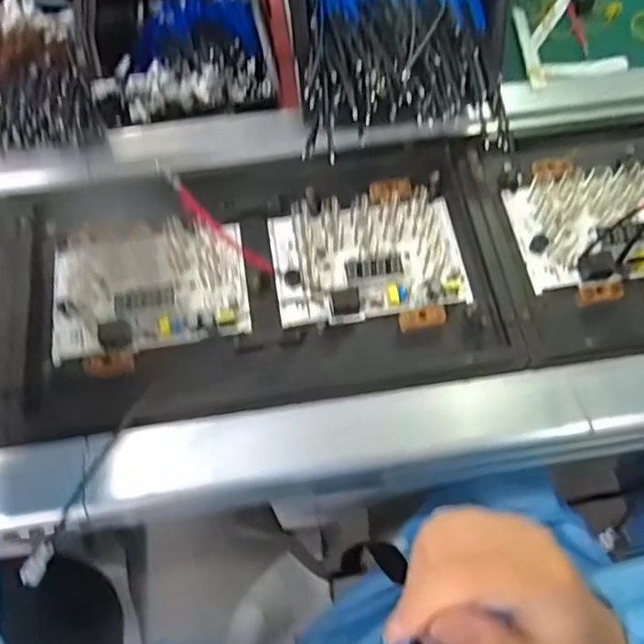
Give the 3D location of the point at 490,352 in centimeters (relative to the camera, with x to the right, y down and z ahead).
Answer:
(11.5, 2.1, 40.6)

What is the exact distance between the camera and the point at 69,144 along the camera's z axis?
471mm

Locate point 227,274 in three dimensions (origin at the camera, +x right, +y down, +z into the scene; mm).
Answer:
(-69, -34, 433)

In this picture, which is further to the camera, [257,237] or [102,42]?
[102,42]

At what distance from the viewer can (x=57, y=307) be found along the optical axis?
42.3cm

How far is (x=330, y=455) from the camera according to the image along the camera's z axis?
52.3 centimetres

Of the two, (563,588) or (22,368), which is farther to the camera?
(22,368)

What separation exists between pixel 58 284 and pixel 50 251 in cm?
2.8

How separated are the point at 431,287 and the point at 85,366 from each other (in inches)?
9.47

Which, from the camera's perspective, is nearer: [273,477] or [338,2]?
[338,2]

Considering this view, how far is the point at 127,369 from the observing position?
0.40 metres

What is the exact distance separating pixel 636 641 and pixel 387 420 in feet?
0.88

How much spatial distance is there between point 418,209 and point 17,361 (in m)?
0.30

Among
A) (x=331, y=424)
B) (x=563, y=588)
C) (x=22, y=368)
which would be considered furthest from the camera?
(x=331, y=424)

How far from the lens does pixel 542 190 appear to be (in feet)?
1.48

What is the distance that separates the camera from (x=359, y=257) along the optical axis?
17.23 inches

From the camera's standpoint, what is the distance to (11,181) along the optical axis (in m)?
0.47

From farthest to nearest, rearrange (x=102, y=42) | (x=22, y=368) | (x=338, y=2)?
(x=102, y=42)
(x=338, y=2)
(x=22, y=368)

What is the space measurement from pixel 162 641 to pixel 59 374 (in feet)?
0.99

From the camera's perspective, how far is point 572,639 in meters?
0.24

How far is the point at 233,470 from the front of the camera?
0.51 metres

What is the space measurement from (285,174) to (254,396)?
0.583 feet

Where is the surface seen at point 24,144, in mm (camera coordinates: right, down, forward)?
(-233, -138, 472)
